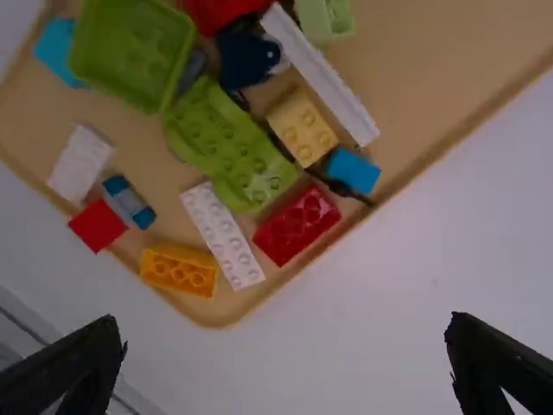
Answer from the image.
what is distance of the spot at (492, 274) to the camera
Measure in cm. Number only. 28.0
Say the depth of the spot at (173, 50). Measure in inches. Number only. 8.5
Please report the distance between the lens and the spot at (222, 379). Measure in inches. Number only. 13.7
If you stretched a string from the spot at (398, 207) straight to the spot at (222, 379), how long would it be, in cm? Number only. 25.0
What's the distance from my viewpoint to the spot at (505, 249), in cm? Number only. 27.1
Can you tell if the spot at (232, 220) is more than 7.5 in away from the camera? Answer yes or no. yes
